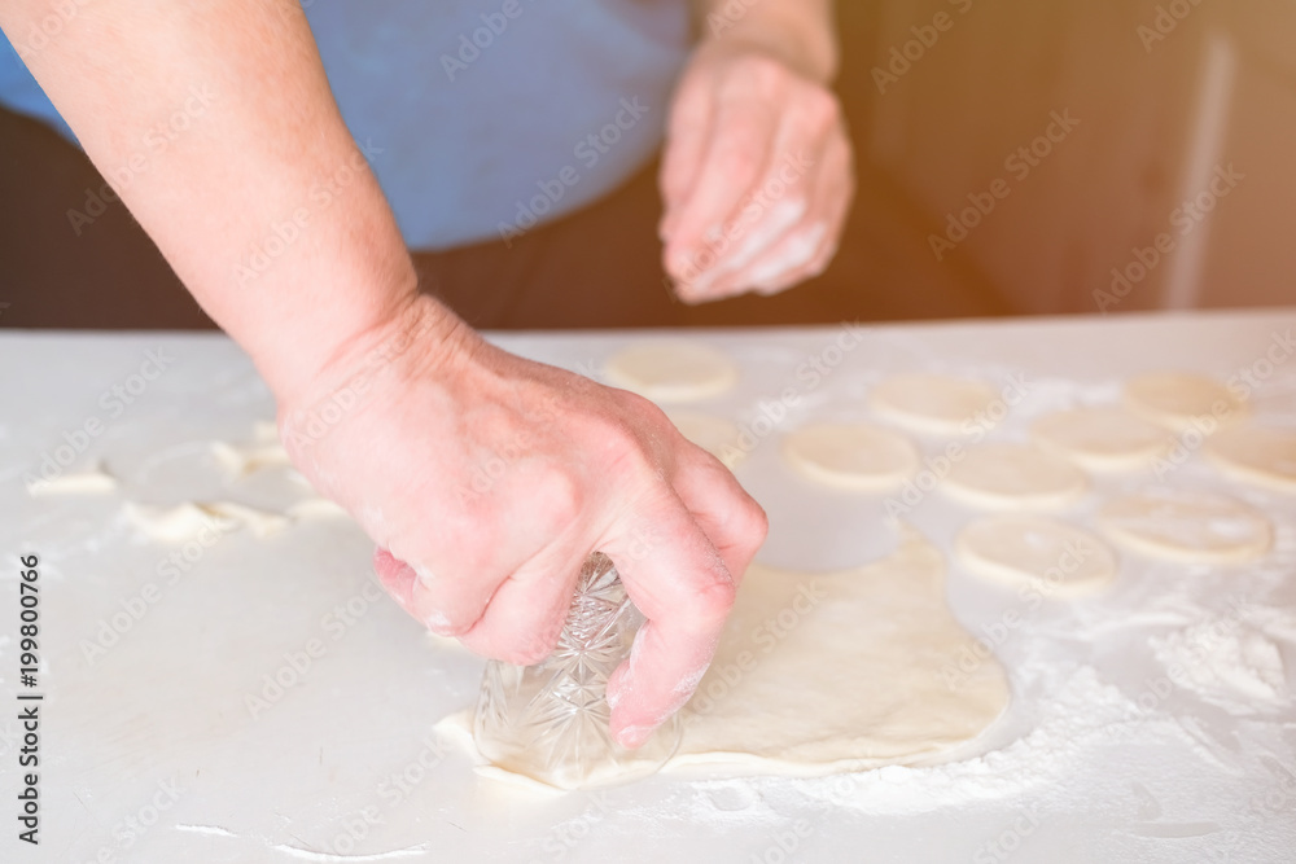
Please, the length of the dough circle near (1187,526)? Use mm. 75
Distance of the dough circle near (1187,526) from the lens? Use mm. 755
